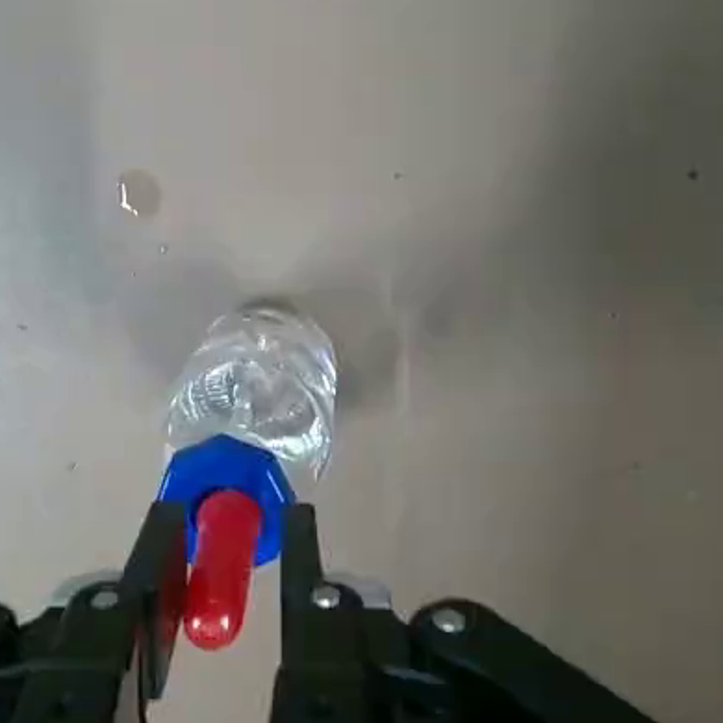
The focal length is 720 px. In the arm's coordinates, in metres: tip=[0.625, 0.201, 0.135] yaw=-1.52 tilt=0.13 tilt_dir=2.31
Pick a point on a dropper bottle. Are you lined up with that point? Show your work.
Dropper bottle: at (245, 386)
Where the gripper would land: (235, 538)
Offset right in the picture ≈ -0.007 m
Offset up in the picture ≈ 0.012 m
Picture right, in the arm's axes = (cos(yaw), sin(yaw)) = (cos(-1.52), sin(-1.52)) = (0.051, -0.999)
Picture up, in the arm's axes = (-sin(yaw), cos(yaw)) = (0.999, 0.051)
Move = offset right × picture right + offset up × picture up = -0.007 × (0.051, -0.999) + 0.012 × (0.999, 0.051) = (0.012, 0.008) m
New position = tip + move = (0.625, 0.201) + (0.012, 0.008) = (0.637, 0.209) m
Distance to move = √(0.012² + 0.008²) = 0.014 m
Lined up (within 0.02 m)? 0.014 < 0.02, so yes
